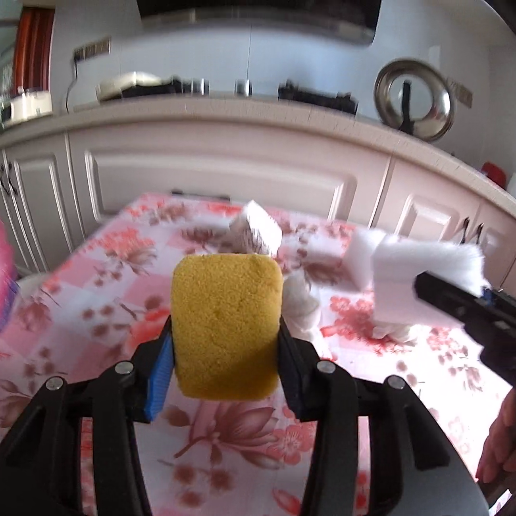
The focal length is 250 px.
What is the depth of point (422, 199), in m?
0.380
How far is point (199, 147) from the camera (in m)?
0.439
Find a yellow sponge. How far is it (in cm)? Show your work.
Pixel: (225, 298)
Opposite edges: (172, 327), (278, 327)
Apparent size = 278 - 172 = 106 px
Actual size ≈ 4.5 cm
Depth = focal length × actual size / apparent size = 250 × 4.5 / 106 = 10.6 cm
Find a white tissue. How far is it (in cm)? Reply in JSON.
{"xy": [256, 233], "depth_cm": 30.0}
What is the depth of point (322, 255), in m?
0.336
